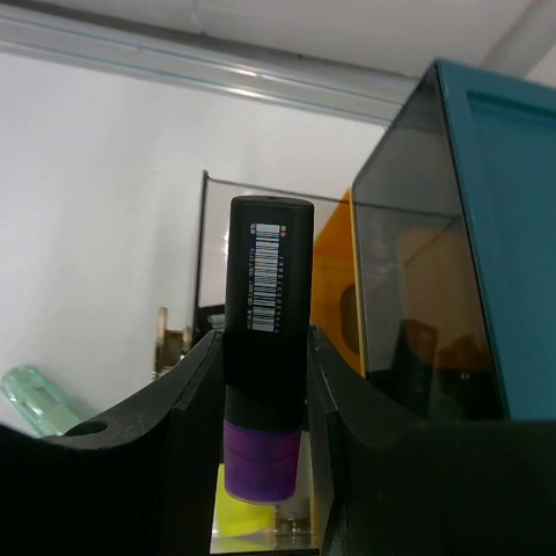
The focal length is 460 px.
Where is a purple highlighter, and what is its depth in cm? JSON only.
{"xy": [270, 246], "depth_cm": 13.0}
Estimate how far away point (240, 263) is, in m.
0.13
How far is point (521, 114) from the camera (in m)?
0.16
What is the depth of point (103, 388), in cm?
30.5
